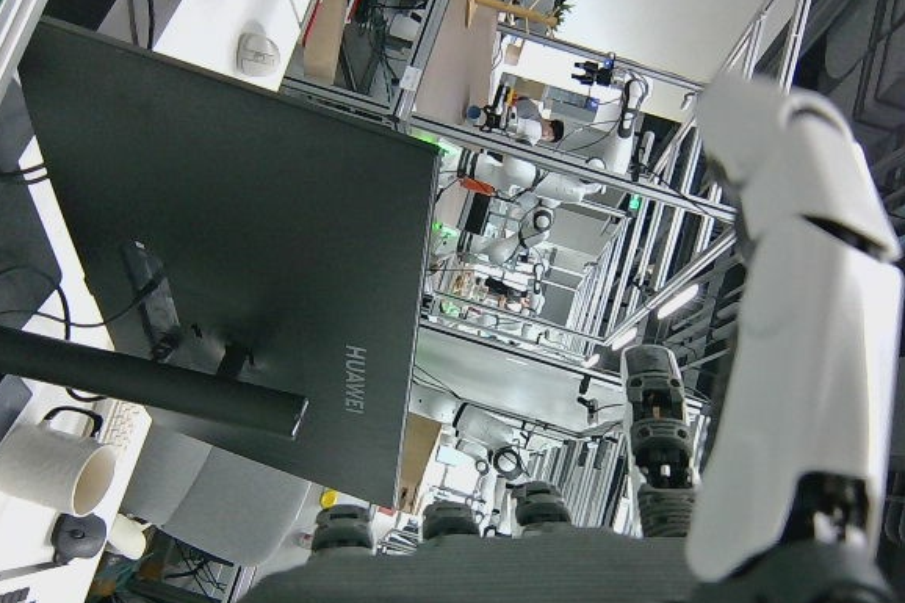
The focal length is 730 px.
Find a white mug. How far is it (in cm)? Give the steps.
Position in the image: (55, 469)
Edge pixels: (6, 438), (113, 473)
Apparent span = √((113 - 6)² + (473 - 438)²) = 113 px
Physical span ≈ 12.5 cm
Depth = focal length · physical span / apparent span = 730 · 12.5 / 113 = 80.8 cm
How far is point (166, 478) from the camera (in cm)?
166.6
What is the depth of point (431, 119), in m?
2.381
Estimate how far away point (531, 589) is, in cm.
14.9
